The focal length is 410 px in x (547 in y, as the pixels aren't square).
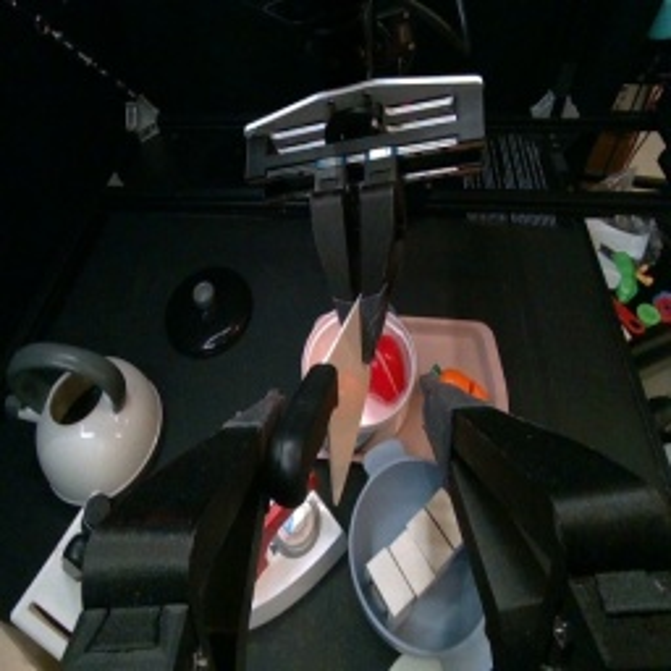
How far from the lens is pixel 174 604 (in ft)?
0.226

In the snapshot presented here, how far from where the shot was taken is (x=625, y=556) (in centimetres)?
7.2
